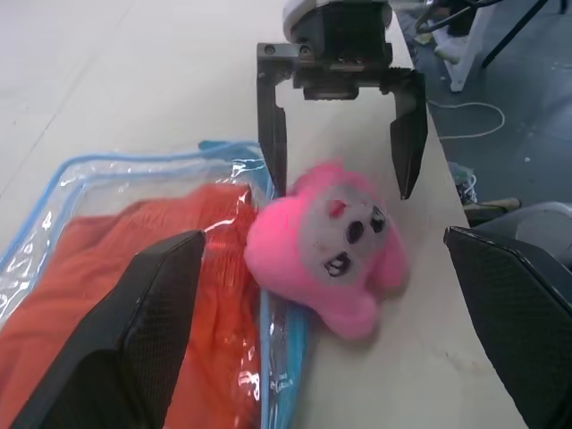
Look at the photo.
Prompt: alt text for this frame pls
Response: Pink plush toy between gripper jaws

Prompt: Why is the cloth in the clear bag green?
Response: It isn't green, it's orange-red.

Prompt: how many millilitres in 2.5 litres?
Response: 2.5 litres is 2500 millilitres.

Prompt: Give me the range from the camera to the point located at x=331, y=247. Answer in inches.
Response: about 7.1 inches

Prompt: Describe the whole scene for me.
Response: A small pink stuffed animal with a grey face lies on a pale tabletop, partly against a clear blue-edged plastic bag holding orange-red fabric. Black gripper fingers show at the lower left and right, and another dark two-jawed gripper reaches in from the top. A dark floor with a thin cable is visible past the table's edge.

